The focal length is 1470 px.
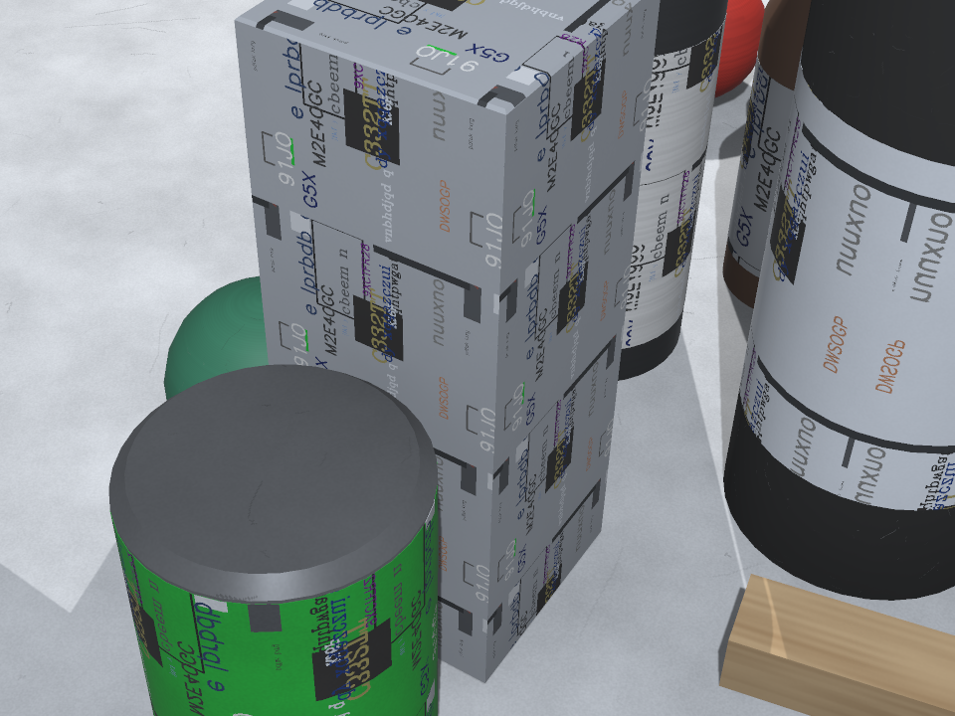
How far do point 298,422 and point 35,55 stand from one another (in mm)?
406

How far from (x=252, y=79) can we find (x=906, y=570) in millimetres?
243

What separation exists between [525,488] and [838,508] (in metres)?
0.100

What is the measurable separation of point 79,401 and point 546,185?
9.50 inches

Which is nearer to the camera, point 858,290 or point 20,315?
point 858,290

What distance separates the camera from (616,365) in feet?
1.361

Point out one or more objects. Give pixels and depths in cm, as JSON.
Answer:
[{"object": "box", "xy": [461, 255], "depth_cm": 32.5}]

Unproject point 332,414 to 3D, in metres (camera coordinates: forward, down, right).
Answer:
(0.343, 0.013, -0.034)

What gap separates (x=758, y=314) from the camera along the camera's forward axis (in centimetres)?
42.7

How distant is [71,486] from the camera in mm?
475

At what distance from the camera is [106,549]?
1.493ft

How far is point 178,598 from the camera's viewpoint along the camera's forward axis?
31.2cm

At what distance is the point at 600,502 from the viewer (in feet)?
1.481

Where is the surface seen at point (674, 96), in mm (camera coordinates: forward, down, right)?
(446, -79, 60)

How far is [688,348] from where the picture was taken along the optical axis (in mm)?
532

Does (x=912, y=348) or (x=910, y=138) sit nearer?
(x=910, y=138)

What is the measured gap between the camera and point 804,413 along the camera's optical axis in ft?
1.361

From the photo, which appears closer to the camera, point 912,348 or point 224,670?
point 224,670
